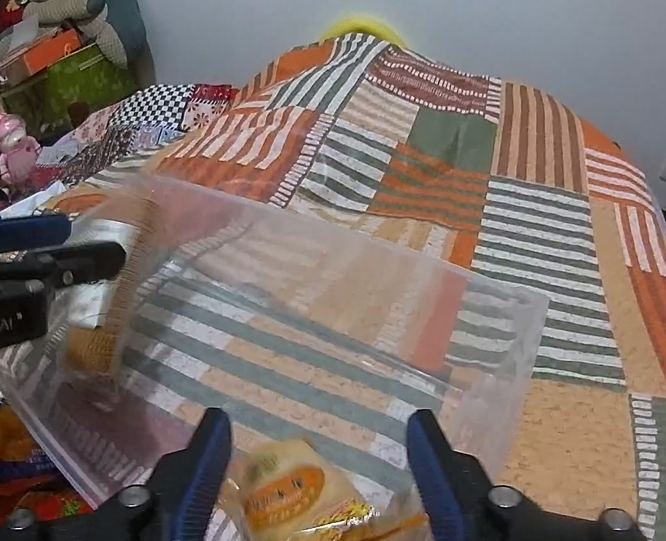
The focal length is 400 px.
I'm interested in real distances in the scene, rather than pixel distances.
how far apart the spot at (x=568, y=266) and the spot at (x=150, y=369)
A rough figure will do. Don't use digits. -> Three hundred forty-two millimetres.
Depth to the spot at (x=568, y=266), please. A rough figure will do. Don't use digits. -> Three hundred twenty millimetres.
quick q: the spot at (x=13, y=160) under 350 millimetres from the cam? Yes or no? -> No.
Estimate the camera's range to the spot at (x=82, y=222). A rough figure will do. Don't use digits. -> Two hundred twelve millimetres.
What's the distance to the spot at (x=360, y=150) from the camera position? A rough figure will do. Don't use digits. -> Four hundred forty millimetres.
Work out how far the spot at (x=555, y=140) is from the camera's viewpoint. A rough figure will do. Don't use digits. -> Four hundred fifty-six millimetres.
